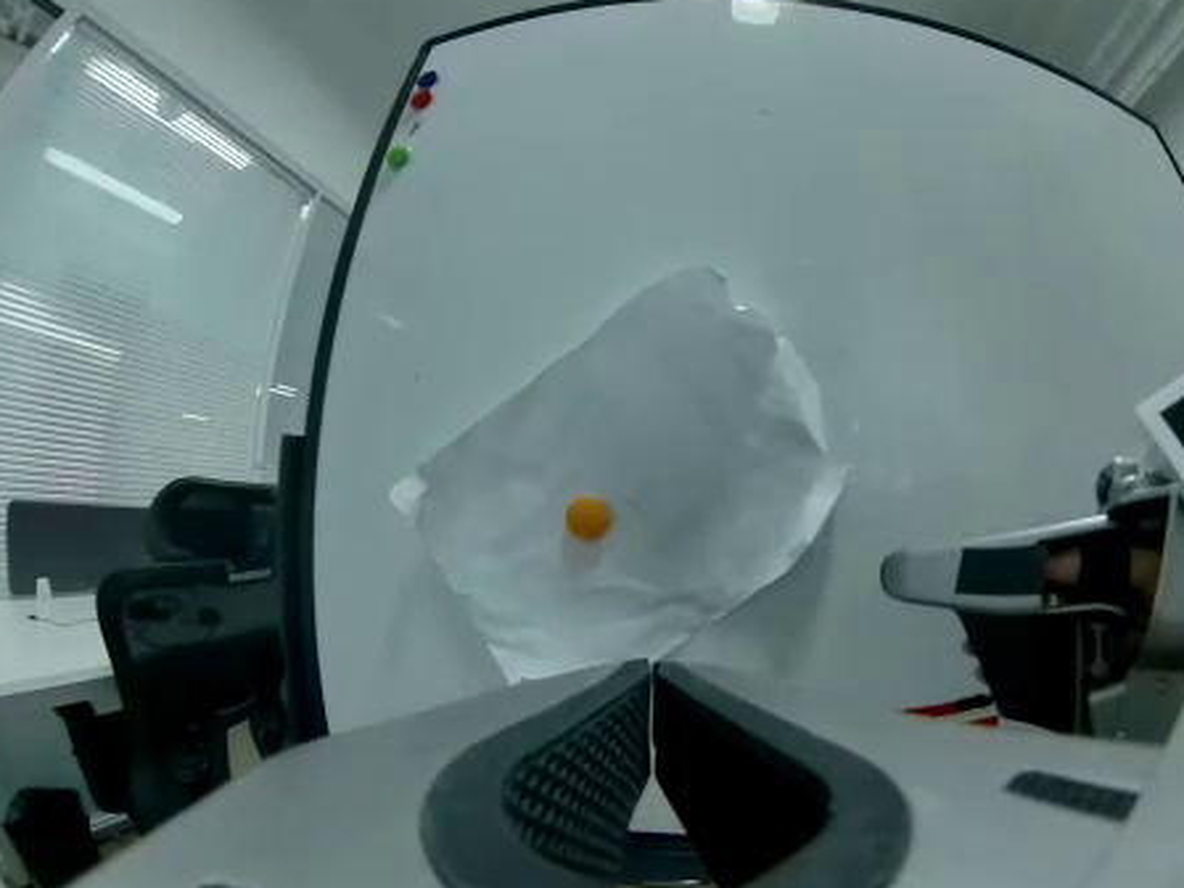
How broad is the paper? Tell me briefly. Answer: It's about 208 mm across.
Estimate the distance between the camera and the paper. Tell me briefly. Answer: 265 mm from the camera.
